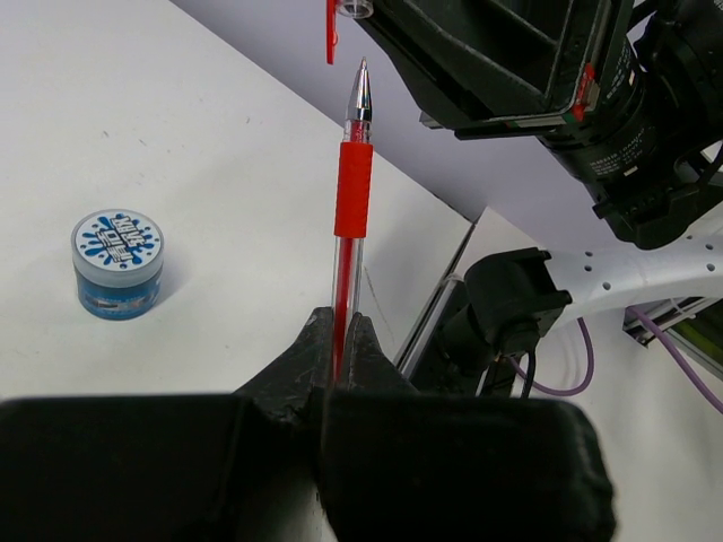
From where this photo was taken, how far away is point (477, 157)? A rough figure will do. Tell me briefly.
Along the camera's viewing axis, point (477, 157) is 66 centimeters out.
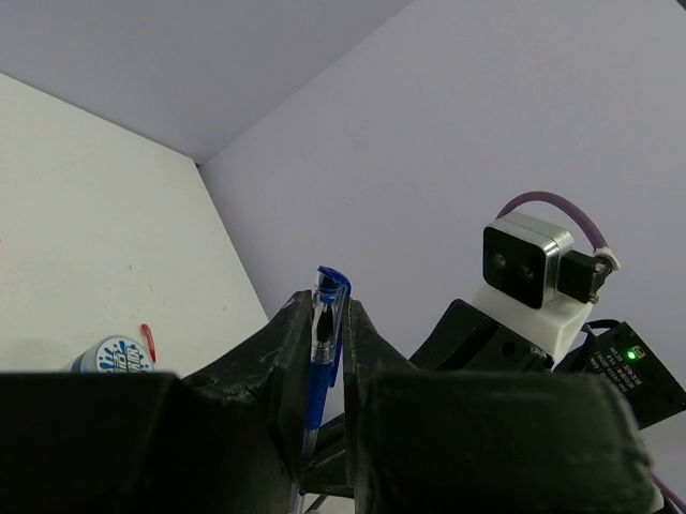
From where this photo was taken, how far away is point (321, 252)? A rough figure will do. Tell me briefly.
Along the camera's viewing axis, point (321, 252) is 83 centimeters out.
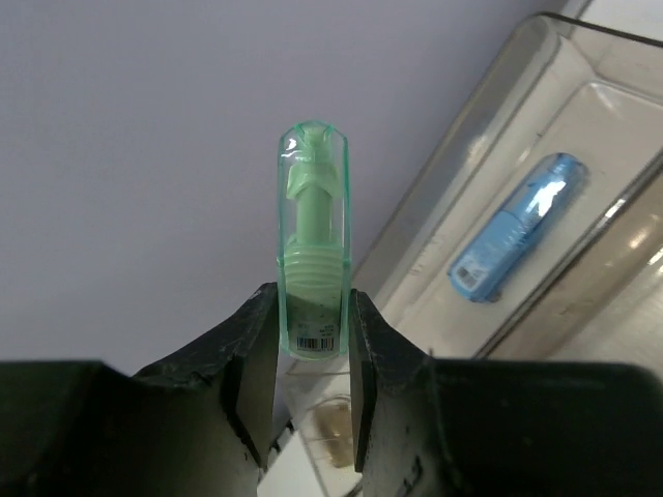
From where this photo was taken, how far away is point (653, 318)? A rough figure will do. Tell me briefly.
Along the camera's viewing axis, point (653, 318) is 16 centimeters out.
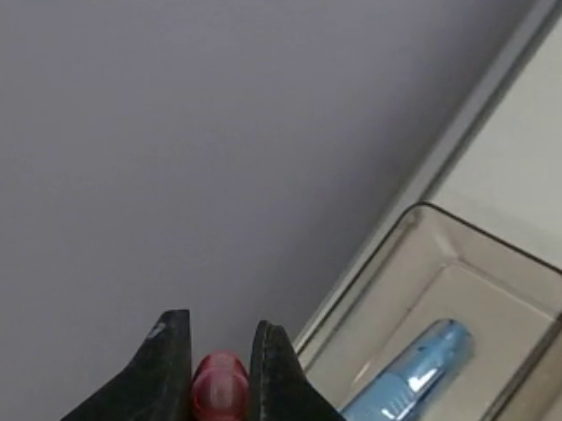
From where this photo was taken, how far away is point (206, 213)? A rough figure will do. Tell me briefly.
Along the camera's viewing axis, point (206, 213) is 32 centimeters out.
